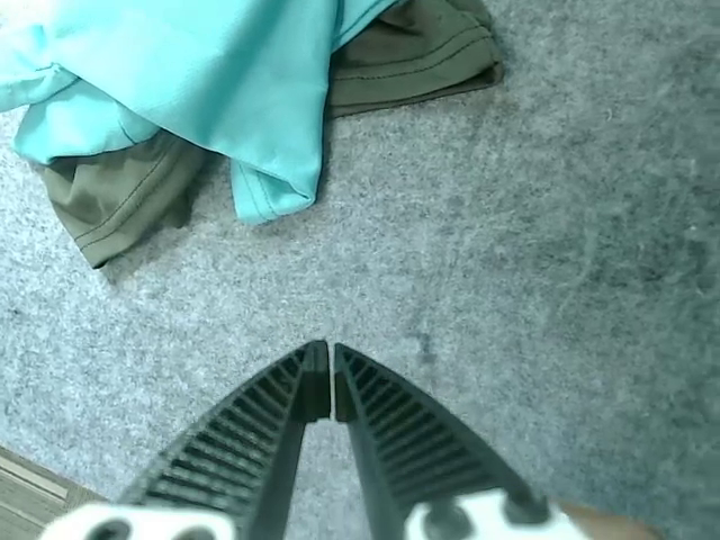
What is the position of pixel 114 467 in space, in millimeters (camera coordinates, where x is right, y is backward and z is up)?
(-131, -274, -106)

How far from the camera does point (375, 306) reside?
240mm

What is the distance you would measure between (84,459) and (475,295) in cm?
22.7

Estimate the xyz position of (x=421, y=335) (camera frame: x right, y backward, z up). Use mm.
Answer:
(29, -235, -30)

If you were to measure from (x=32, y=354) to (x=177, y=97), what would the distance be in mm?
177

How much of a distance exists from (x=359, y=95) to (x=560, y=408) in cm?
16.6

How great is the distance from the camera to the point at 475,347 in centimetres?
22.9

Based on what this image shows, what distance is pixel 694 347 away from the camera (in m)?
0.211

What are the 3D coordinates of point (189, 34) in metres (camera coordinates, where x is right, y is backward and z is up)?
(-0.069, -0.207, 0.096)

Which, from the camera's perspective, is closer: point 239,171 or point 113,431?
point 239,171

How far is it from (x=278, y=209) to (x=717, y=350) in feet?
0.646

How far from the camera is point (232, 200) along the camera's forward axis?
0.839ft

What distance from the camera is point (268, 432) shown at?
9.9 centimetres

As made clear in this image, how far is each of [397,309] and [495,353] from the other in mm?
48

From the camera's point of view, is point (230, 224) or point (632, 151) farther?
point (230, 224)

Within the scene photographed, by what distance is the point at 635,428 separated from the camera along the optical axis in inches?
8.49

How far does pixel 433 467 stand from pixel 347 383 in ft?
0.115

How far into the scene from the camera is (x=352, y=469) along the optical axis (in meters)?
0.245

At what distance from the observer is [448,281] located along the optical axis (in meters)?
0.232

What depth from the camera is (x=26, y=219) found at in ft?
0.934
